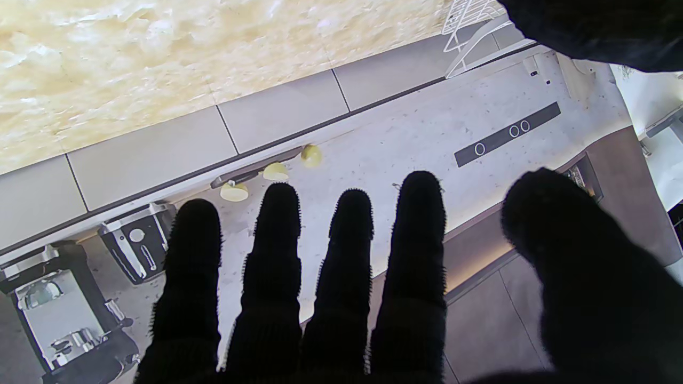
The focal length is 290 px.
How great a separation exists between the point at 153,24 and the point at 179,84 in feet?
0.429

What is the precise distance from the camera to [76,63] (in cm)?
24.6

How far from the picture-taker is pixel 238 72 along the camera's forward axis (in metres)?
0.401

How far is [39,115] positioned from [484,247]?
830mm

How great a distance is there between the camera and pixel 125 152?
44.2 centimetres

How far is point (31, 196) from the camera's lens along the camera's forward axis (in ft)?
1.326

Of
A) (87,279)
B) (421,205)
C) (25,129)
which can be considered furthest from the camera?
(87,279)

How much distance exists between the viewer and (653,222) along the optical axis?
0.913m

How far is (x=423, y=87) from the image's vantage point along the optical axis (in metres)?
0.641

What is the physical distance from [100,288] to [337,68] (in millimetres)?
540

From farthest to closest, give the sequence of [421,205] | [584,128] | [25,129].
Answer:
1. [584,128]
2. [25,129]
3. [421,205]

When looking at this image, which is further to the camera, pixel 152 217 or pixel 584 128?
pixel 584 128

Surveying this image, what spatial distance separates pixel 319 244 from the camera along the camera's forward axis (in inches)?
22.06

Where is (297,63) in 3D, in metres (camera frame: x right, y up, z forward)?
(-0.050, 0.200, 0.458)

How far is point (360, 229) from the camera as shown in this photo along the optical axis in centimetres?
11.4

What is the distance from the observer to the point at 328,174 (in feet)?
1.862

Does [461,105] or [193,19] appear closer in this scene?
[193,19]

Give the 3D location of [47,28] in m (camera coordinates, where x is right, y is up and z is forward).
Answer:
(-0.196, 0.114, 0.198)

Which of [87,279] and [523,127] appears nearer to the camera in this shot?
[87,279]

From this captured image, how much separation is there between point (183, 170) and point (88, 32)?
0.875 ft

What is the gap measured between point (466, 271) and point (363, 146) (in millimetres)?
394

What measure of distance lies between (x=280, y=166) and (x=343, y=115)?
0.526ft

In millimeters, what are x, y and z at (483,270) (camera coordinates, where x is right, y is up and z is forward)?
(377, -195, 711)
